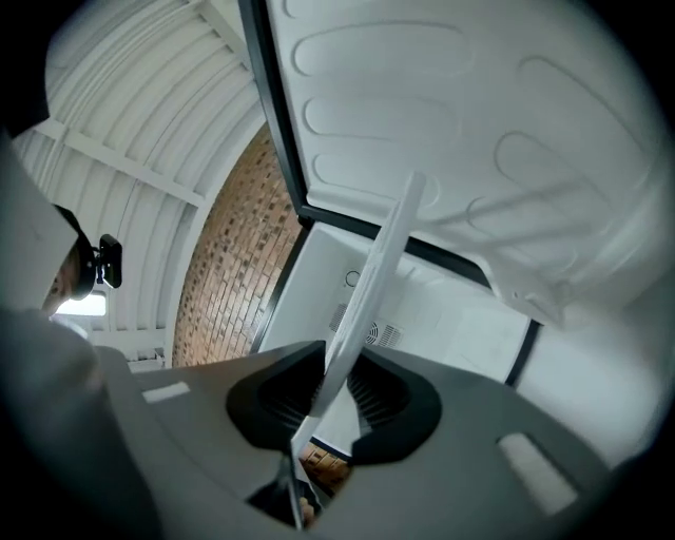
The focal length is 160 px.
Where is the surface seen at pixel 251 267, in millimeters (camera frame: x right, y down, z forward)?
(-459, 11, 797)

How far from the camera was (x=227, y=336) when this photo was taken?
78.4cm

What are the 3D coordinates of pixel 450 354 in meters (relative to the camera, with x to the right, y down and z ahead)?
(0.297, 0.234, 0.331)

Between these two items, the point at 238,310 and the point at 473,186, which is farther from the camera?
the point at 238,310

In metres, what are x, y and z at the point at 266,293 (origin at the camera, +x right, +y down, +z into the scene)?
(-0.348, 0.140, 0.741)

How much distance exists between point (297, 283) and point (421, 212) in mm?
234

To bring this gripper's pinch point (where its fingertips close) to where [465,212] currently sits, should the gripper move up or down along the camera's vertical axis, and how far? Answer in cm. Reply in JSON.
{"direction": "up", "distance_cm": 10.3}

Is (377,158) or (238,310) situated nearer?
(377,158)

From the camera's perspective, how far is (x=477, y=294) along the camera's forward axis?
22.0 cm

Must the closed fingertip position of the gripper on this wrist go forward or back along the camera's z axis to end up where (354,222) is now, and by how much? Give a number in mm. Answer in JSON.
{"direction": "forward", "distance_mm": 95}

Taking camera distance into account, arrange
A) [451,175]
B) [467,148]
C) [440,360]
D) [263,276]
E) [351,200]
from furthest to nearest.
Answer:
[263,276]
[440,360]
[351,200]
[451,175]
[467,148]

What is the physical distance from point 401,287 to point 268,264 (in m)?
0.631

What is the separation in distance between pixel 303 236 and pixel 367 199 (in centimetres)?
15.3

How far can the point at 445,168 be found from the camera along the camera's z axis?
0.106 m

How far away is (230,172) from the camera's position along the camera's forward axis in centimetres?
105.4

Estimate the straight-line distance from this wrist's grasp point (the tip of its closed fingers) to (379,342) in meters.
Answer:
0.354

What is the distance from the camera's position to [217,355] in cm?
79.1

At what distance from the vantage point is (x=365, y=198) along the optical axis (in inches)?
6.86

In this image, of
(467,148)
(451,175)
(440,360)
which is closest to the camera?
(467,148)

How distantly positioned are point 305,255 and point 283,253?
1.647 ft

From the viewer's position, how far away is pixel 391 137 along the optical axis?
11.0cm

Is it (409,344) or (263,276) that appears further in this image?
(263,276)

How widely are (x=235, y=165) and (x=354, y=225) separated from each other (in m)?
1.429

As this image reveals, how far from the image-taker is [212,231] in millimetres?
980

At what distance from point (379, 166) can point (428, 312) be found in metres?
0.382

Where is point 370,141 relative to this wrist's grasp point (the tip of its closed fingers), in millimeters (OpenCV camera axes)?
(38, -165, 15)

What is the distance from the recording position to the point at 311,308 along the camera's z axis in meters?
0.373
